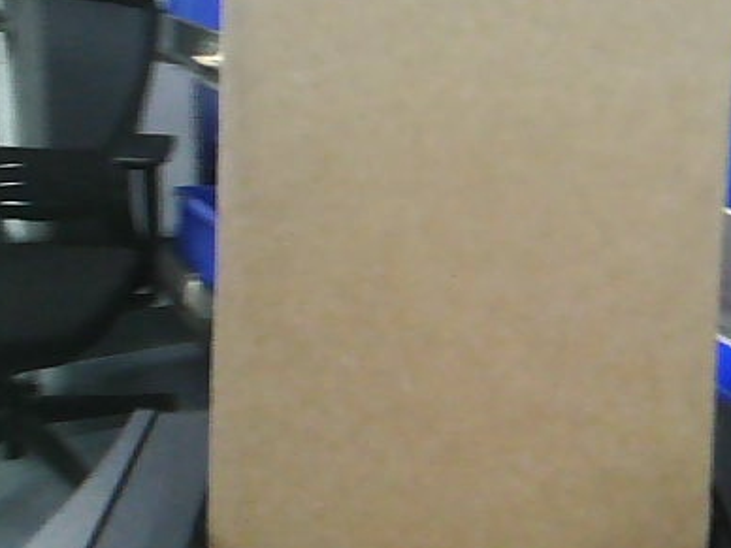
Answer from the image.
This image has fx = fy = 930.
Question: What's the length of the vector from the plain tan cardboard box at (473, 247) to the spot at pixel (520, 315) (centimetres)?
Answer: 0.8 cm

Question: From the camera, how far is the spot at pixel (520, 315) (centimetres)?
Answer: 8.7 cm

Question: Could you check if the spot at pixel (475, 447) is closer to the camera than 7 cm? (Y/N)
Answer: N

